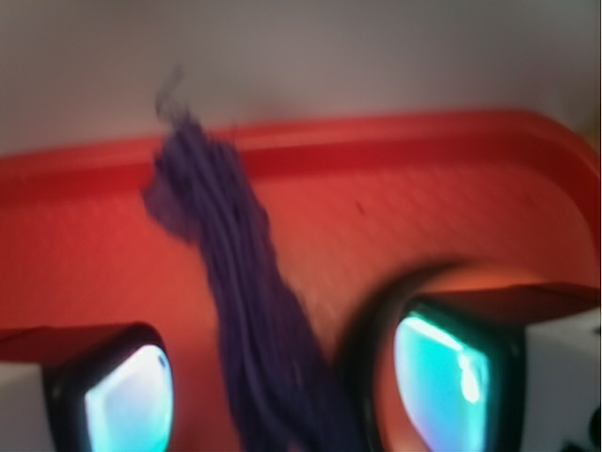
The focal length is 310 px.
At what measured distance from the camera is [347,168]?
5.85 inches

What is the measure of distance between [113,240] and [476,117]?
18.0 cm

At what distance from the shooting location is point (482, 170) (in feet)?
0.485

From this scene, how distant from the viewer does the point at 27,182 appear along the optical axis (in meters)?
0.141

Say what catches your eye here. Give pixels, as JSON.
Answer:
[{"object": "cloth", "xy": [240, 312]}]

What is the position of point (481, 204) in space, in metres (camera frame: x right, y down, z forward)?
(0.092, -0.012, 0.143)

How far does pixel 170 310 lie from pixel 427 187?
13.0 centimetres

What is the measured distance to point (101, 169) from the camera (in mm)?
141

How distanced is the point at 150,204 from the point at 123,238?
0.78 inches

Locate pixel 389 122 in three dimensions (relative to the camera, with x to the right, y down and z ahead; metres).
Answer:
(0.049, -0.051, 0.144)

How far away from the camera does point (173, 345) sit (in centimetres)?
12.5

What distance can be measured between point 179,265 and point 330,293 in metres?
0.067

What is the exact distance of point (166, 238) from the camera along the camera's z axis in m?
0.140

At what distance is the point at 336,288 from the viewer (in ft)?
0.428

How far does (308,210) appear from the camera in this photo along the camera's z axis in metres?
0.143
